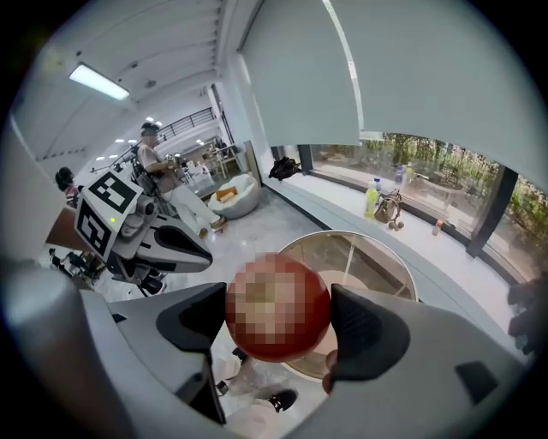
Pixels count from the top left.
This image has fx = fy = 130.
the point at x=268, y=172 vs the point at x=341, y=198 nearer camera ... the point at x=341, y=198
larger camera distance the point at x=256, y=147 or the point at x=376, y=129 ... the point at x=256, y=147
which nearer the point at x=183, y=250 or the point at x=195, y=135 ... the point at x=183, y=250
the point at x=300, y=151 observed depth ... 5.0 ft
